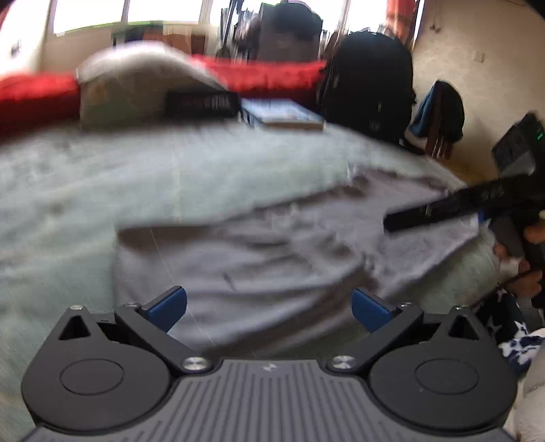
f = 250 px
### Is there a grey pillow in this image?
Yes

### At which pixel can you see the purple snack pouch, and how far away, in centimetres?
No purple snack pouch in view

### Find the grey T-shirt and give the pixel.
column 272, row 244

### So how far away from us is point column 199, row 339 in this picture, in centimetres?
15.1 centimeters

